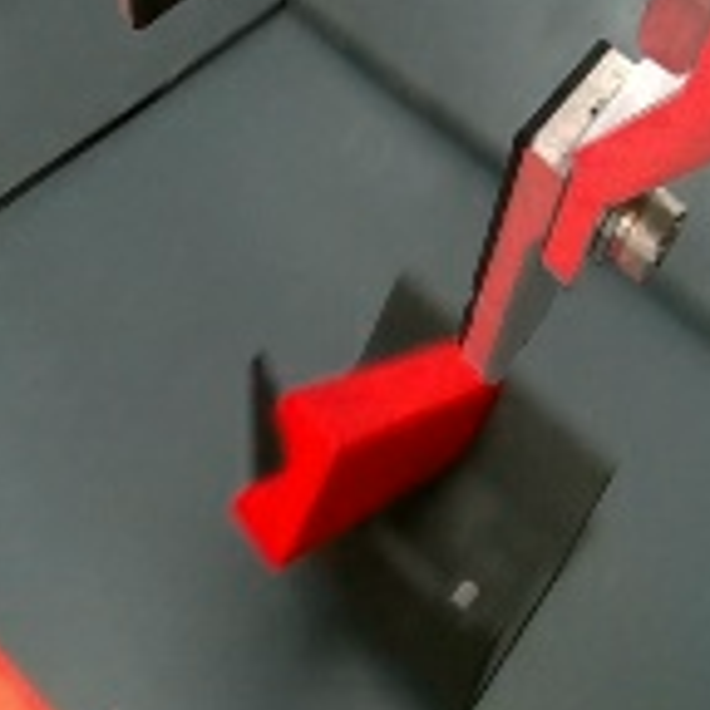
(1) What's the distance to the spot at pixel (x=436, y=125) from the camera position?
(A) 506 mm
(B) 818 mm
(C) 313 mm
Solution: A
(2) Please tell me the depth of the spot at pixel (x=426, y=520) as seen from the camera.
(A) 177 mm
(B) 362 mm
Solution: B
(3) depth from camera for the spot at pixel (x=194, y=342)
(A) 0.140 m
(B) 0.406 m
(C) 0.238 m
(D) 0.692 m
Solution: B
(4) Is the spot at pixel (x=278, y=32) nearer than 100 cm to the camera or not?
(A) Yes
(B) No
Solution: A
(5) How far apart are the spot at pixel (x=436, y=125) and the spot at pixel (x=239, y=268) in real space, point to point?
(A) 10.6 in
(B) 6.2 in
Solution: B
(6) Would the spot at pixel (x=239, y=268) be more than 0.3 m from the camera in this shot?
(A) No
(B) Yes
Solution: B
